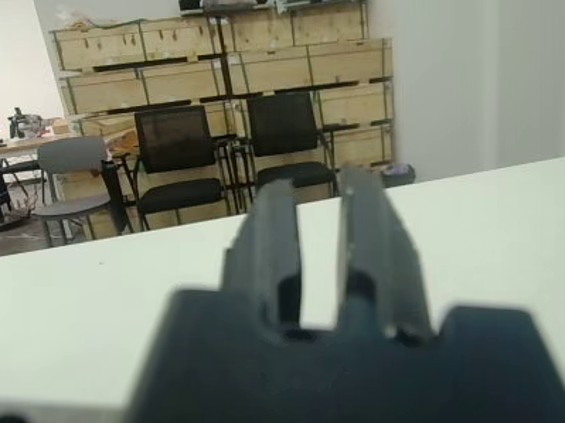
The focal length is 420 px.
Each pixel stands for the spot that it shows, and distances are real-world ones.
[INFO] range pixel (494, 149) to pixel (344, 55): 1.2 metres
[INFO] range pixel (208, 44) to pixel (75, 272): 2.7 metres
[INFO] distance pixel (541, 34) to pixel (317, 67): 1.4 metres
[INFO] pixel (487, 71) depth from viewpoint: 2.6 metres
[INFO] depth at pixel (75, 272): 0.6 metres
